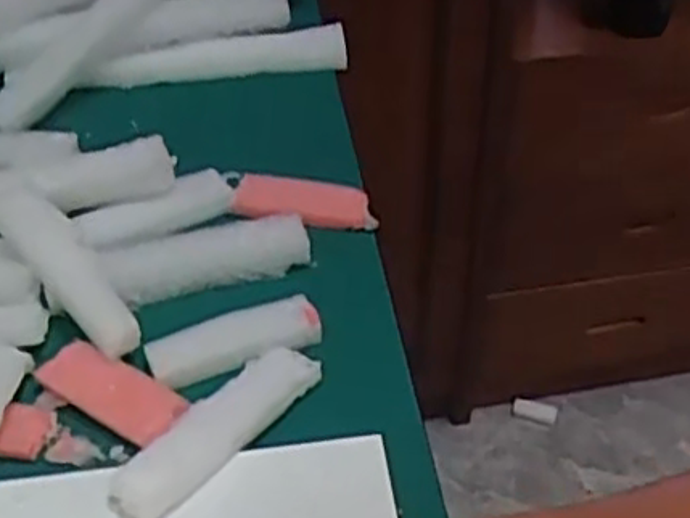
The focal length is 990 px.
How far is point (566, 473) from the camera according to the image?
1.310m

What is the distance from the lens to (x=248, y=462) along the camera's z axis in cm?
45.2

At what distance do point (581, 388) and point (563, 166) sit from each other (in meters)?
0.381

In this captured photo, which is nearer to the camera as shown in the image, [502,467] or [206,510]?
[206,510]

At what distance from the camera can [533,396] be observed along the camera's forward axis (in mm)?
1387

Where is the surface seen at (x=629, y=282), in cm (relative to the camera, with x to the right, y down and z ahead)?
(35.7, 2.9, 122.8)

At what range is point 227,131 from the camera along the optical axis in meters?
0.729

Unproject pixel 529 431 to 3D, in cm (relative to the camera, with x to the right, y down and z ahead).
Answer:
(25.6, 23.9, 135.8)

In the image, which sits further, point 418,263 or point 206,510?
point 418,263

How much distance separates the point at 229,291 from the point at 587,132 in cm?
68.2

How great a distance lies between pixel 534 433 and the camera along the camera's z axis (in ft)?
4.446

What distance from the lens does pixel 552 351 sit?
4.310 ft

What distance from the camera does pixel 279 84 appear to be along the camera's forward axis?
70.6 cm

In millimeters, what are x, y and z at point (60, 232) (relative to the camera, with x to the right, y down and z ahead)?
(-148, -14, 522)

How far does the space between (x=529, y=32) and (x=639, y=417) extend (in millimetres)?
619

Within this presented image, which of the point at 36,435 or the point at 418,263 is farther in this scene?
the point at 418,263

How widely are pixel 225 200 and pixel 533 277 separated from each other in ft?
2.222

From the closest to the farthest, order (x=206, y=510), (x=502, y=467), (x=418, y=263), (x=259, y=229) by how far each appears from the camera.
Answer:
(x=206, y=510), (x=259, y=229), (x=418, y=263), (x=502, y=467)

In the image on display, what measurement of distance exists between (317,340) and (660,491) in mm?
201

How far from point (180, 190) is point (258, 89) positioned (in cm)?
15.2

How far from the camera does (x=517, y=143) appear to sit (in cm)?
111.6

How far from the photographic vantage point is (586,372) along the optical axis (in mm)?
1363

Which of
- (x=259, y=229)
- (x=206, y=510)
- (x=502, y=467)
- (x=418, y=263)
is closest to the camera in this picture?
(x=206, y=510)
